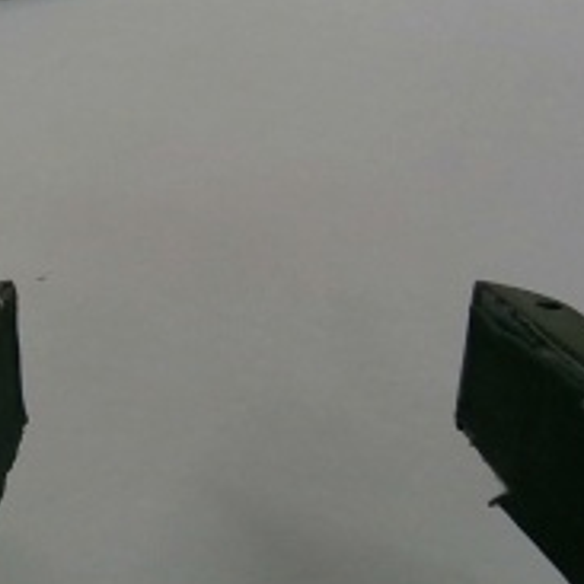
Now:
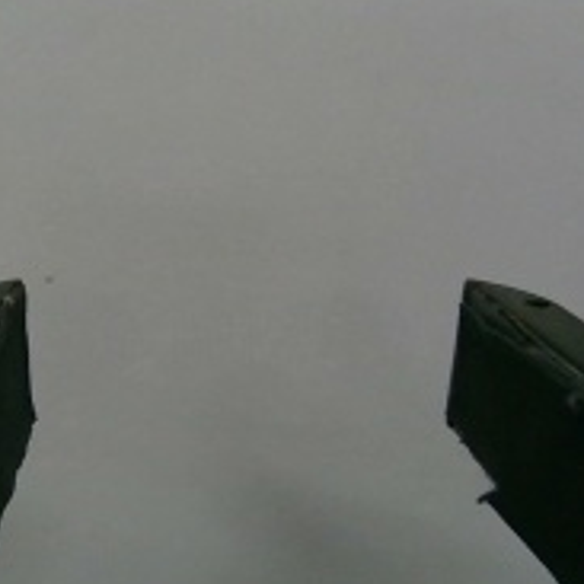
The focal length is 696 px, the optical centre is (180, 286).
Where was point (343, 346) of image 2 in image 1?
[433, 398]
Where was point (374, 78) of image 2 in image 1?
[457, 127]
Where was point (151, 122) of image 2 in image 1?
[239, 163]
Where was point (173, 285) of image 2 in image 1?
[265, 329]
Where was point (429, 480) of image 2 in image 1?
[521, 539]
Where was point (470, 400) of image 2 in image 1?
on the gripper
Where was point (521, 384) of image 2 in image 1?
on the gripper
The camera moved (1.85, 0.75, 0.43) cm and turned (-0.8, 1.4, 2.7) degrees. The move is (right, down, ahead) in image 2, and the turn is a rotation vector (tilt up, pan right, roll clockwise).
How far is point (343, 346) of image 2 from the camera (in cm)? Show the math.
In image 1: (433, 398)
Lens distortion: small
Corrected for the turn = (433, 398) rotated by (0.8, -1.4, -2.7) degrees = (418, 376)
Parallax in x = 418 - 343 = 75 px
Pixels from centre = 418 - 180 = 238 px
Depth = (focal length × move right - pixels from centre × move ahead) / parallax = (696 × 1.85 - 238 × 0.43) / 75 = (1287.6 - 102.34) / 75 = 1185.26 / 75 = 15.8 cm
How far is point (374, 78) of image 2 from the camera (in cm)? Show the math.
In image 1: (457, 127)
Lens distortion: small
Corrected for the turn = (457, 127) rotated by (0.8, -1.4, -2.7) degrees = (430, 106)
Parallax in x = 430 - 374 = 56 px
Pixels from centre = 430 - 180 = 250 px
Depth = (focal length × move right - pixels from centre × move ahead) / parallax = (696 × 1.85 - 250 × 0.43) / 56 = (1287.6 - 107.5) / 56 = 1180.1 / 56 = 21.1 cm
